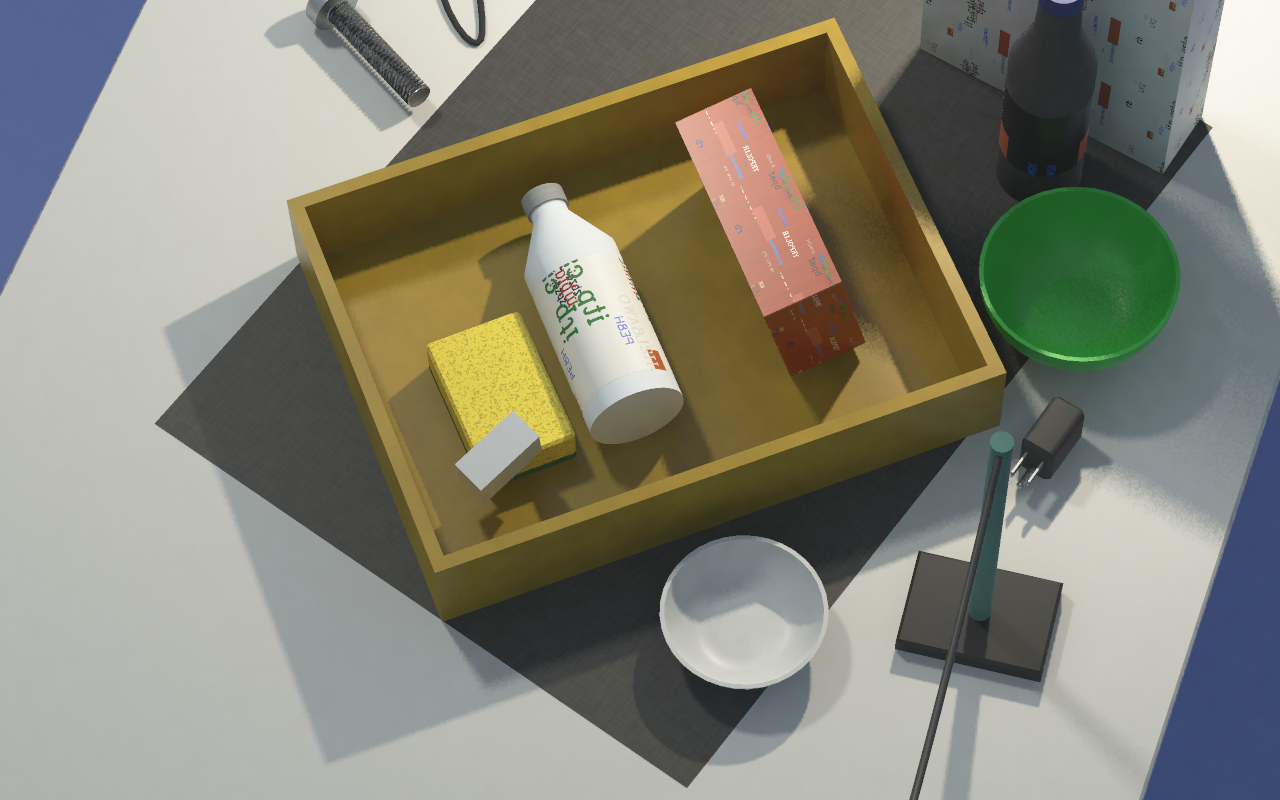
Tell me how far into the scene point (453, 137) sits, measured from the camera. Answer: 2.85 meters
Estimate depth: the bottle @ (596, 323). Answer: 2.70 meters
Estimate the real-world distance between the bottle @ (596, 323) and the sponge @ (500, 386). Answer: 0.08 meters
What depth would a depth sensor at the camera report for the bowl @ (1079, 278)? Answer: 2.78 meters
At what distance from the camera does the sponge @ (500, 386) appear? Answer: 2.71 meters
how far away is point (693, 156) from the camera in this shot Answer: 2.72 meters
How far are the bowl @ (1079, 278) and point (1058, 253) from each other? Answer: 0.02 meters
